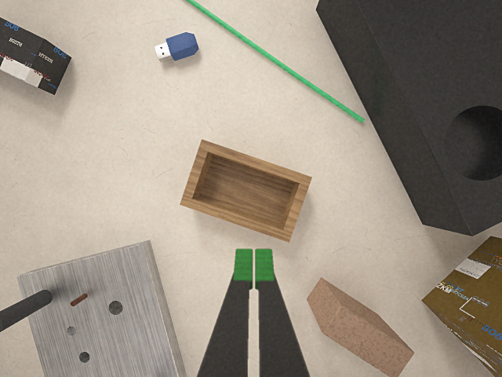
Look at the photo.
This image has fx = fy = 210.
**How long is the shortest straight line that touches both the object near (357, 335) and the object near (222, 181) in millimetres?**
52 millimetres

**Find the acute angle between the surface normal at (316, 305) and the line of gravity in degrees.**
90 deg

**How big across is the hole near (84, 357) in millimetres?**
10 millimetres

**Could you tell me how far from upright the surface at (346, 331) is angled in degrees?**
90 deg

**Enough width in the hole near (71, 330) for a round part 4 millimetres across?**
Yes

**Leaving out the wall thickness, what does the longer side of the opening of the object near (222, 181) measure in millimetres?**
76 millimetres

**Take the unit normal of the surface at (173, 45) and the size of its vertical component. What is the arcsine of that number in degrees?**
89 deg

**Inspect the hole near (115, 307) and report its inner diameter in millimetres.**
13 millimetres

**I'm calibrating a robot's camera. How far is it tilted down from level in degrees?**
89 deg

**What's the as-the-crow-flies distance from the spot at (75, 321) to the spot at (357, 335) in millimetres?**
232 millimetres

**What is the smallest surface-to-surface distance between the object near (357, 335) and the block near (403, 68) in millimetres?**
91 millimetres

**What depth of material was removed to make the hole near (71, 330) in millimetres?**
3 millimetres

